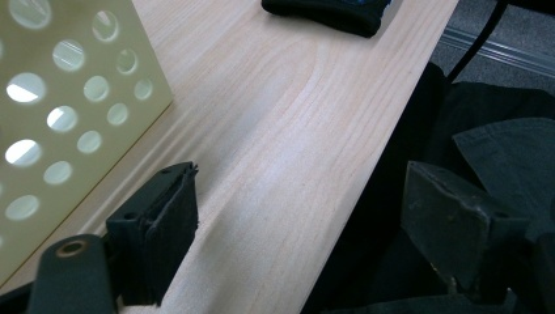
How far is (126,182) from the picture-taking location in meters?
0.13

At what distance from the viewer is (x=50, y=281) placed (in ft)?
0.17

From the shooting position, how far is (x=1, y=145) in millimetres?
85

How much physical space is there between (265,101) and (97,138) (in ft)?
0.25

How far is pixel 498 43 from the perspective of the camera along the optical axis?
1209 mm

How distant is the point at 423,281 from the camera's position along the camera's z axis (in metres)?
0.18

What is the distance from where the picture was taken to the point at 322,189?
0.12 meters

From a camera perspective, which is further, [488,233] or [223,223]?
[223,223]

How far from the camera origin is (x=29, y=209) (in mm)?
102

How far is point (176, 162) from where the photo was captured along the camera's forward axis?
130 mm

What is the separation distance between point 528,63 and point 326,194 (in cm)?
148.4

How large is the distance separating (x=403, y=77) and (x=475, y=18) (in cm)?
154.3

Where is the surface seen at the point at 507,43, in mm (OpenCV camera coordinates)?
(980, -485, 1204)

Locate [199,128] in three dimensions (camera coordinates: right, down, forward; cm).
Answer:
(-3.8, -1.4, 13.9)

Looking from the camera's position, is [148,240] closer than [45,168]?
Yes

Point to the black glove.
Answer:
(327,11)

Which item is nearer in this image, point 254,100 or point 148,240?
point 148,240

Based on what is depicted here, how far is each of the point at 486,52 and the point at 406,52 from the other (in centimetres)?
135.8
